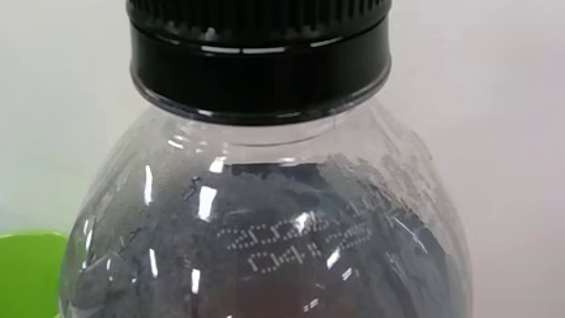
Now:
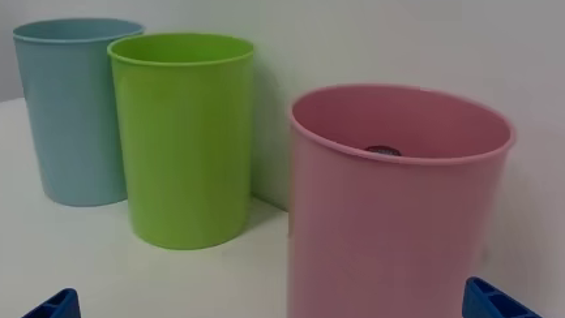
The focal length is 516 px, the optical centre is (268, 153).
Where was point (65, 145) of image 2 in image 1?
out of view
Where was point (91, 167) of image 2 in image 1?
out of view
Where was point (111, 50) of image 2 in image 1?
out of view
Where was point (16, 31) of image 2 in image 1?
out of view
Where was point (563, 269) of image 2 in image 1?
out of view
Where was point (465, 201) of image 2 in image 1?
out of view
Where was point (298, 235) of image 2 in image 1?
out of view
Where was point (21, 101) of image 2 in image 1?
out of view
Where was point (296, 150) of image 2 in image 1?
out of view
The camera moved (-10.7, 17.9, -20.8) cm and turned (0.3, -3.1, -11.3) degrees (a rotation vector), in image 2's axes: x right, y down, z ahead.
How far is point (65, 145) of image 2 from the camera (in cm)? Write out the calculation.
Same point in image 1: out of view, so can't triangulate
Depth by eye ≈ 64.3 cm
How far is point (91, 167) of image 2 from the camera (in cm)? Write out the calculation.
Same point in image 1: out of view, so can't triangulate
Depth by eye ≈ 65.8 cm
